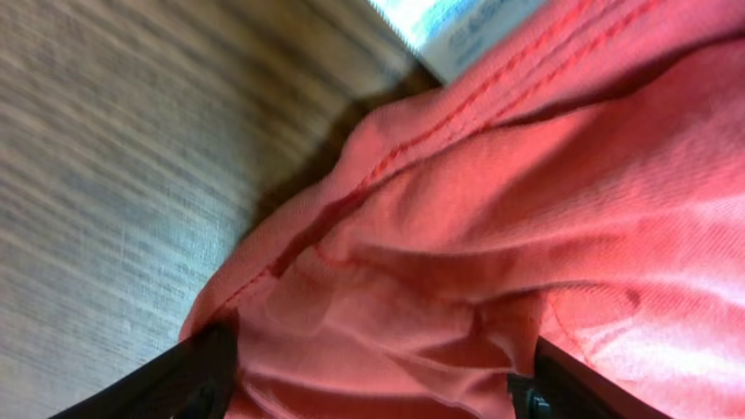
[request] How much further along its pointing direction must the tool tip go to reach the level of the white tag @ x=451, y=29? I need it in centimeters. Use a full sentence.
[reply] Ignoring sideways offset, the white tag @ x=451, y=29 is ahead of the fingertips along the tool axis by 1.8 cm.
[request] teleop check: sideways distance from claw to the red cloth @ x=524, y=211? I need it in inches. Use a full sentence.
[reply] Measured left/right from the fingertips, the red cloth @ x=524, y=211 sits 1.4 in to the right.
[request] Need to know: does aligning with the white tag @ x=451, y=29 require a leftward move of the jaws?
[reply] No.
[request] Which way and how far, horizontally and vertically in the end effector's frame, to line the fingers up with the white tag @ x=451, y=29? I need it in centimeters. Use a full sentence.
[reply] The sideways and vertical offset from the gripper's axis to the white tag @ x=451, y=29 is 1.7 cm to the right and 7.1 cm up.
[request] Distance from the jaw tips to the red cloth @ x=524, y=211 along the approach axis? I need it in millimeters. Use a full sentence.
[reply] The along-axis distance from the fingertips to the red cloth @ x=524, y=211 works out to 6 mm.
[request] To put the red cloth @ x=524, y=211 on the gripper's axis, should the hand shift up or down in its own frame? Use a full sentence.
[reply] For pointing at the red cloth @ x=524, y=211, the required vertical shift in gripper coordinates is up.
